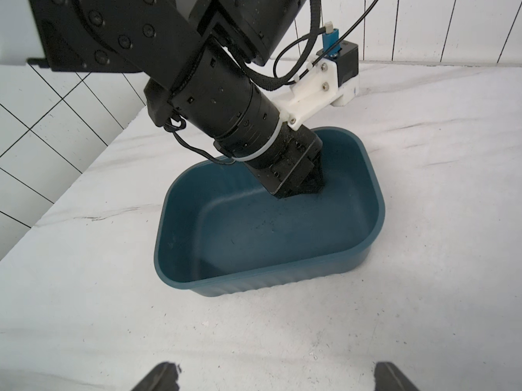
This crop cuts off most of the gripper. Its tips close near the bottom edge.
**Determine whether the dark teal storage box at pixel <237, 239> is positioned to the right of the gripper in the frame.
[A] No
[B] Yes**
A

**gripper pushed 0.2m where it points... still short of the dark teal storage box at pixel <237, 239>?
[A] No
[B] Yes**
B

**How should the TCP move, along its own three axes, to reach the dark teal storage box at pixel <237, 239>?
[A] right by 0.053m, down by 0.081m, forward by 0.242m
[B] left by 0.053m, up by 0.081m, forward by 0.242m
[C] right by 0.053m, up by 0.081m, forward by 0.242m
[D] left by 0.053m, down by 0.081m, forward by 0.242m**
D

